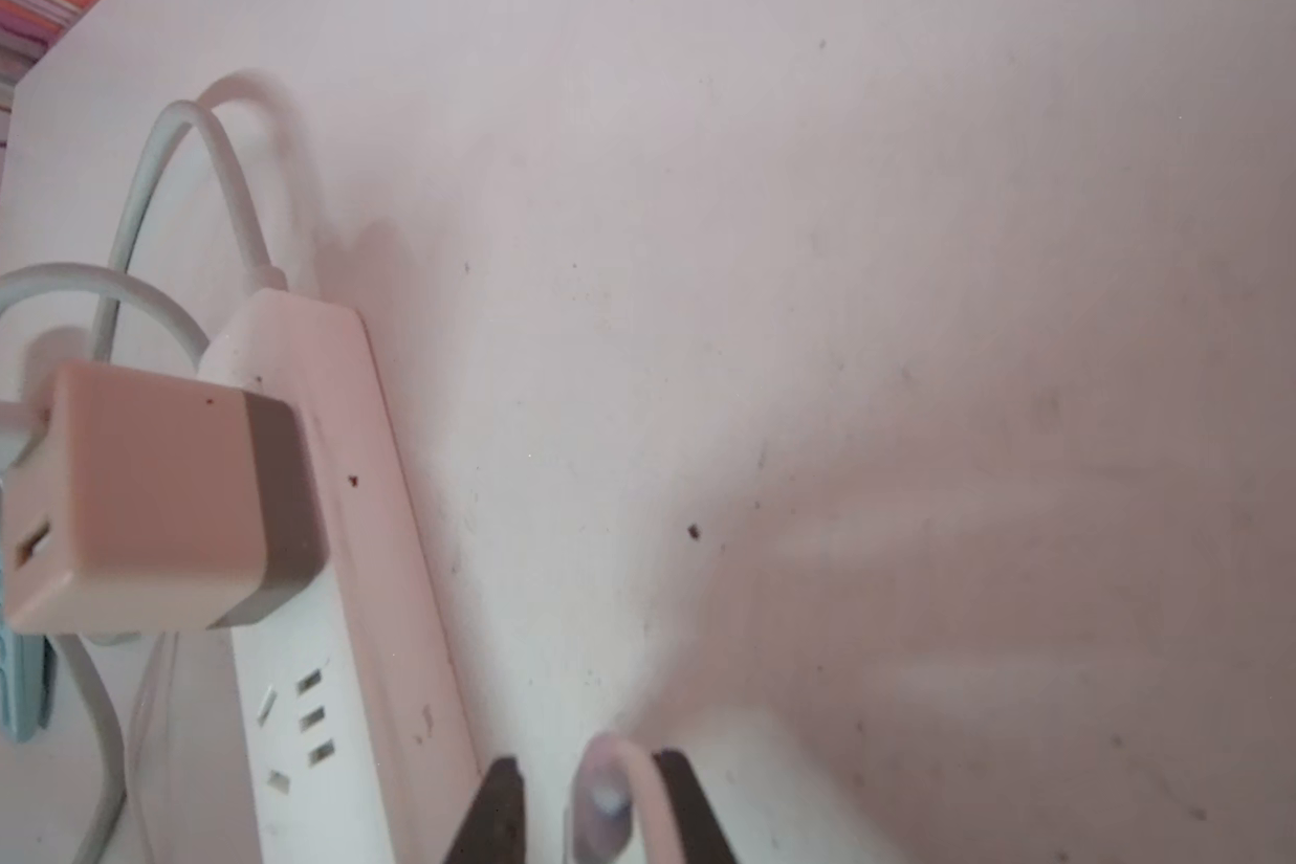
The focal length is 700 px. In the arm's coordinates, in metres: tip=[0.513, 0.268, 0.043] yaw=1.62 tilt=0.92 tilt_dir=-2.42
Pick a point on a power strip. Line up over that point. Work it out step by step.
Power strip: at (366, 766)
Going straight down, the gripper lands at: (697, 753)
Error right in the picture ≈ -0.057 m
Error up in the picture ≈ -0.007 m
Picture right, in the arm's axes = (cos(yaw), sin(yaw)) = (cos(1.62), sin(1.62)) = (-0.049, 0.999)
Picture up, in the arm's axes = (-sin(yaw), cos(yaw)) = (-0.999, -0.049)
Move = error right × picture right + error up × picture up = -0.057 × (-0.049, 0.999) + (-0.007) × (-0.999, -0.049) = (0.010, -0.057) m
New position = tip + move = (0.513, 0.268) + (0.010, -0.057) = (0.523, 0.211) m
Distance to move = √(0.010² + (-0.057)²) = 0.058 m
Lined up already (within 0.02 m)? 0.058 ≥ 0.02, so no
